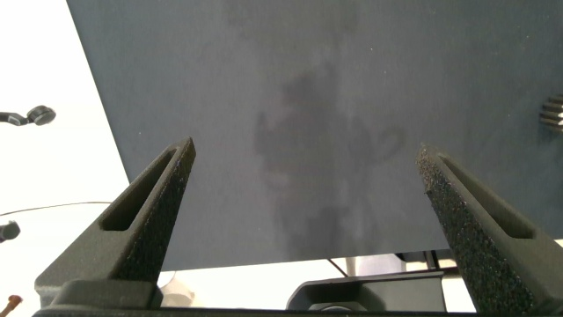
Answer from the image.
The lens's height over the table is 33.0 centimeters.
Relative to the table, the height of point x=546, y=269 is 26.6 centimeters.
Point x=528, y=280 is 27.0 centimeters above the table.
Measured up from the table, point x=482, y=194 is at 23.7 centimeters.
